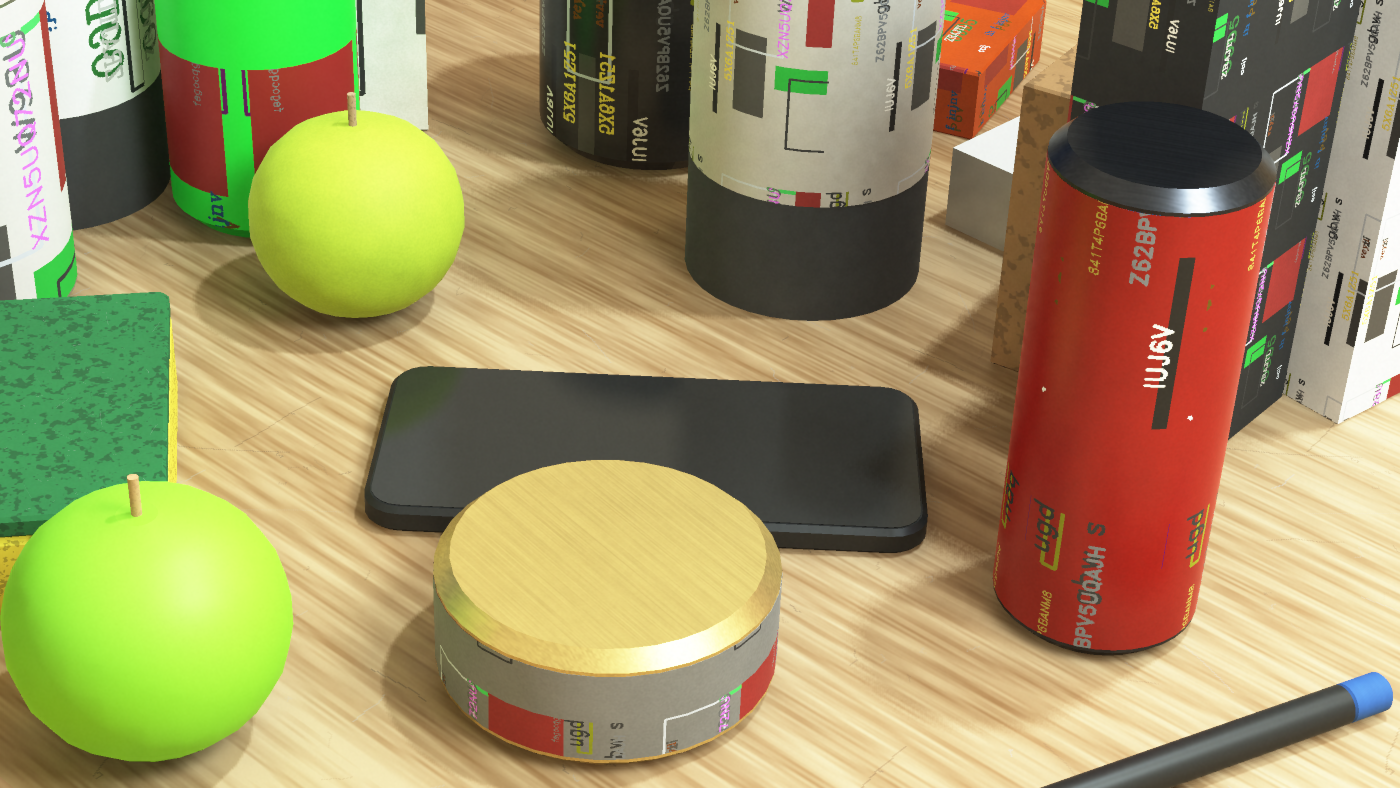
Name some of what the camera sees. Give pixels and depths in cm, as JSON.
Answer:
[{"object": "can", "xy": [1129, 372], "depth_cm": 56.0}]

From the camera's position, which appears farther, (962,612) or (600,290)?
(600,290)

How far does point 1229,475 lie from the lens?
26.81 inches

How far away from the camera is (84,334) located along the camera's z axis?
2.169 feet

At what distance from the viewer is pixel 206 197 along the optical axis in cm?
76.5

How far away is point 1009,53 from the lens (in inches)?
34.23

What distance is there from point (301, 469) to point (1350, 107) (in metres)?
0.31

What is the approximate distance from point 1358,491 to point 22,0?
40.1 centimetres

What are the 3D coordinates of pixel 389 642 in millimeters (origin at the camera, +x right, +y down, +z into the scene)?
(-78, 63, 604)

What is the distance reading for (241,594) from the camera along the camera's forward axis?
54.0 centimetres

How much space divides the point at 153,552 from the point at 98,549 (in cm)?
1.2

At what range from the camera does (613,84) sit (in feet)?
2.64

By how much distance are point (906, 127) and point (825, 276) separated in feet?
0.17

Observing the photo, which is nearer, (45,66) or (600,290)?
(45,66)

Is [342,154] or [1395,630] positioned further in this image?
[342,154]

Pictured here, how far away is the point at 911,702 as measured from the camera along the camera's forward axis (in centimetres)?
59.2

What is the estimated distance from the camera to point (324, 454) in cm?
67.3

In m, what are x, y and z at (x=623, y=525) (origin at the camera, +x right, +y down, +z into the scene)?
(-0.019, 0.032, 0.590)
